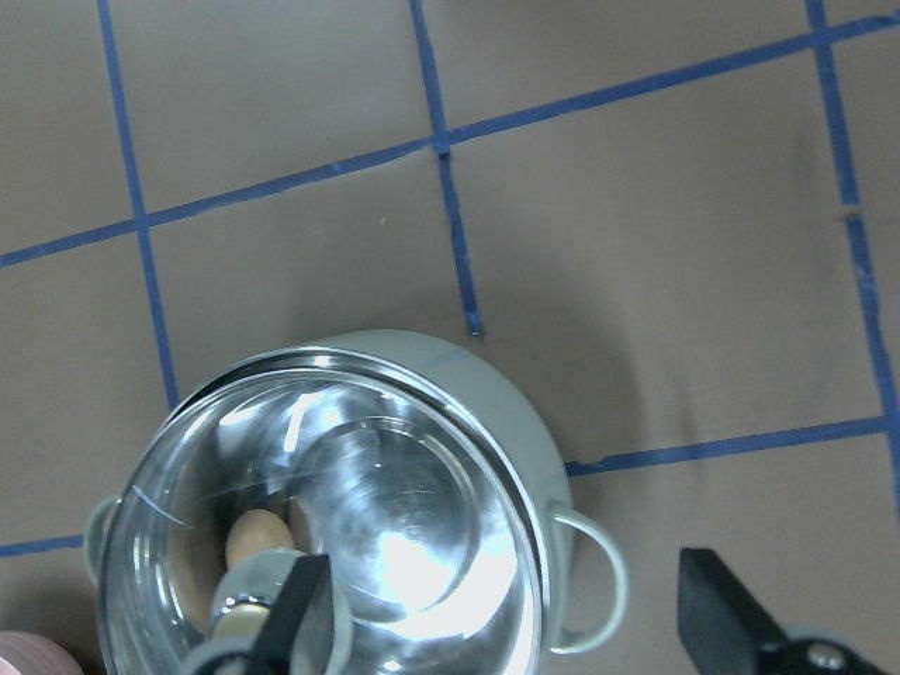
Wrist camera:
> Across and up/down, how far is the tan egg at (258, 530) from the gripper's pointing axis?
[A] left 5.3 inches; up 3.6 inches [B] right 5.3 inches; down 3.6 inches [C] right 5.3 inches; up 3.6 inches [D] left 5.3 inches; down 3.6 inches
[D] left 5.3 inches; down 3.6 inches
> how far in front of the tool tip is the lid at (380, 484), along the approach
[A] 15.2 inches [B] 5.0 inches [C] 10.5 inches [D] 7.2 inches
[C] 10.5 inches
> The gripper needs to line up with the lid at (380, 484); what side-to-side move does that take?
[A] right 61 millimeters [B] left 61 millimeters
[B] left 61 millimeters
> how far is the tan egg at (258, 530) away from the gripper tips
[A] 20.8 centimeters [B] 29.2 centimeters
[B] 29.2 centimeters
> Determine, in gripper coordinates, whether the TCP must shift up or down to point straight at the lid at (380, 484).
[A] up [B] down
[B] down
